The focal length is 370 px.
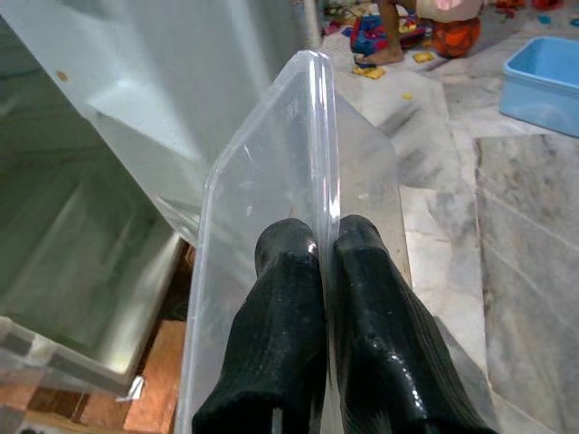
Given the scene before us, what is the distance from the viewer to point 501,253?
0.942 m

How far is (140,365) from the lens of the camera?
2.456ft

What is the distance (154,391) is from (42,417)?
311 mm

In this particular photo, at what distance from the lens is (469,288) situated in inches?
35.48

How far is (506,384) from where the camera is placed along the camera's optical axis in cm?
76.2

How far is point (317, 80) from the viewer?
4.35 inches

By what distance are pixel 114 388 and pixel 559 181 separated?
1.225 m

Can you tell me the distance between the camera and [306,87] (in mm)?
114

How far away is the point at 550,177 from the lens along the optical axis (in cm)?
105.5

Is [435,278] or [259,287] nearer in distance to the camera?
[259,287]

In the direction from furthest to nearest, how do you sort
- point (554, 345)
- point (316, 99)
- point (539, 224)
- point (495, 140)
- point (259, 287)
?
point (495, 140), point (539, 224), point (554, 345), point (316, 99), point (259, 287)

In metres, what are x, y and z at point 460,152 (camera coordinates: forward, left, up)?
(1.193, -0.558, 0.202)

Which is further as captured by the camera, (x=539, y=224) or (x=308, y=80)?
(x=539, y=224)

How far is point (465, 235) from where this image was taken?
99.5 cm

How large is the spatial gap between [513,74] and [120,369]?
1334 mm

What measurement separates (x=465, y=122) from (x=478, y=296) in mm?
669

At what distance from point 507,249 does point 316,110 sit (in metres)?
1.015

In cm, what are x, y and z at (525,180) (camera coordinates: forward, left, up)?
(106.8, -68.8, 9.9)

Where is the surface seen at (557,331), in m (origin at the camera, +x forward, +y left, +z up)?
(0.806, -0.589, -0.257)

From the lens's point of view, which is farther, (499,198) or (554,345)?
(499,198)

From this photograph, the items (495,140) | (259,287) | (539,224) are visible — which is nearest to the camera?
(259,287)

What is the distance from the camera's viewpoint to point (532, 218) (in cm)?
98.6

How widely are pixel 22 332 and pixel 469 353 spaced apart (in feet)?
2.723
